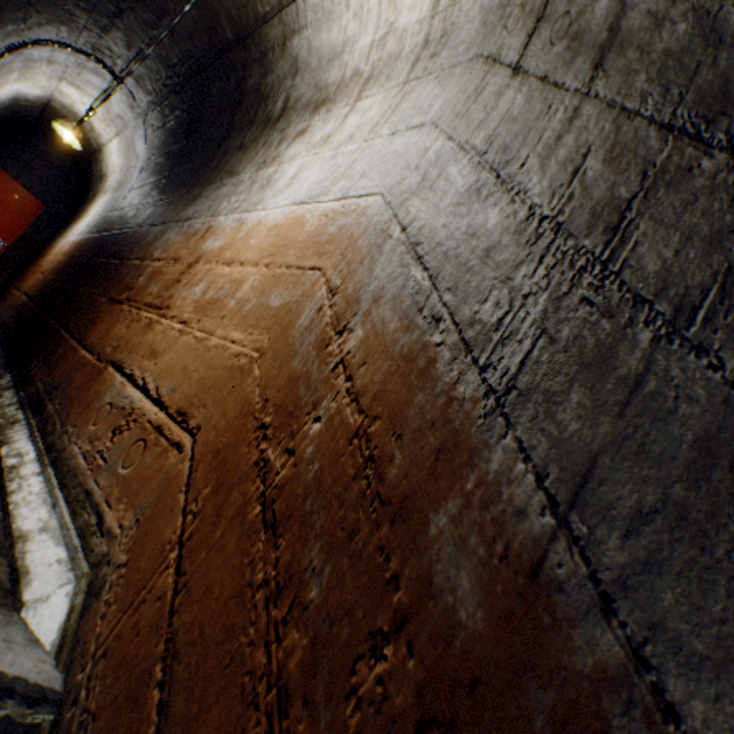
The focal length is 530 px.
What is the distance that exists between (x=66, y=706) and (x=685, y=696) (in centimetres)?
119

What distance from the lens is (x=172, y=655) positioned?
102 cm

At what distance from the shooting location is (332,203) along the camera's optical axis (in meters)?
1.95

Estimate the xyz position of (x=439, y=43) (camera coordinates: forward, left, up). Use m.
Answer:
(2.17, -0.29, 1.31)

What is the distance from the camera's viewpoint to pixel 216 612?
1.02 meters

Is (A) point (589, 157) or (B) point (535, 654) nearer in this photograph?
(B) point (535, 654)

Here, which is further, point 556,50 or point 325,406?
point 556,50

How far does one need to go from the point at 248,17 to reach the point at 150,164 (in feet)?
8.38

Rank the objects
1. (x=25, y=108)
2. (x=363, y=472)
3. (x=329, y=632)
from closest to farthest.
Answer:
1. (x=329, y=632)
2. (x=363, y=472)
3. (x=25, y=108)

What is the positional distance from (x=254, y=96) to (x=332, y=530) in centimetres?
353

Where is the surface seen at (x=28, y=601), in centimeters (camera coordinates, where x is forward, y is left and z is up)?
(131, 88, -61)

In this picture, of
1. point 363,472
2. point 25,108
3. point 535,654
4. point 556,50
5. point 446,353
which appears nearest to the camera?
point 535,654

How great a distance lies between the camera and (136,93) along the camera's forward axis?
5537 mm

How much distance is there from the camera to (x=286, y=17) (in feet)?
10.5

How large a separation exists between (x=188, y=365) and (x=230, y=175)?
187 centimetres

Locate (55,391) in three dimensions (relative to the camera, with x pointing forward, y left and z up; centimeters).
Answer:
(269, 166, -13)

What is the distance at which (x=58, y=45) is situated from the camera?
5.14 metres

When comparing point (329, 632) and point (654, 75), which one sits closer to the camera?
point (329, 632)

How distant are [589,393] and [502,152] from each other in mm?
860

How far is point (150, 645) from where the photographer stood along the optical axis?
3.51 ft

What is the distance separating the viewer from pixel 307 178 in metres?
2.30

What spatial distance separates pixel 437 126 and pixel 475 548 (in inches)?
58.3

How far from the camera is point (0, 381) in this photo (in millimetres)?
3443
